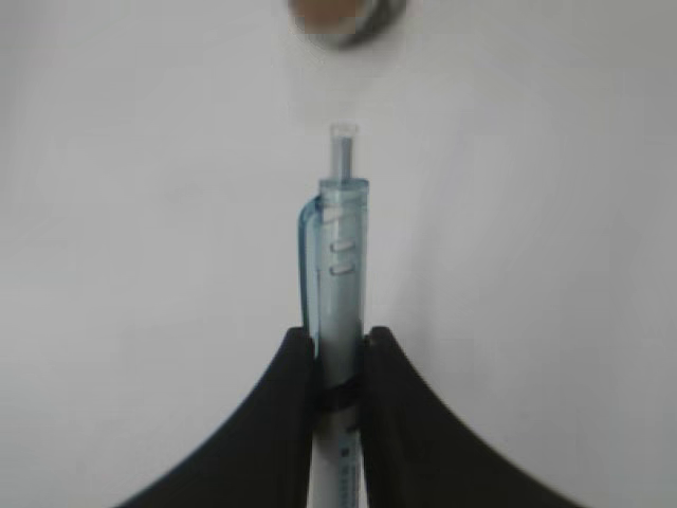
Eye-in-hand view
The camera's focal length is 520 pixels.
(1) From the camera's point of view, which is nearer: the spot at x=186, y=333 or the spot at x=331, y=248?
Solution: The spot at x=331, y=248 is in front.
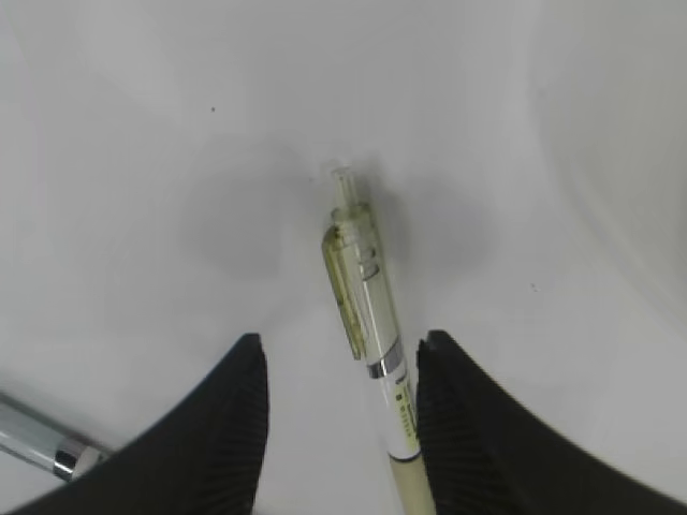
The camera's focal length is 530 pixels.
(2) From the camera's point of view, which is nearer: the spot at x=671, y=367 or the green pen at x=367, y=295?
Solution: The green pen at x=367, y=295 is in front.
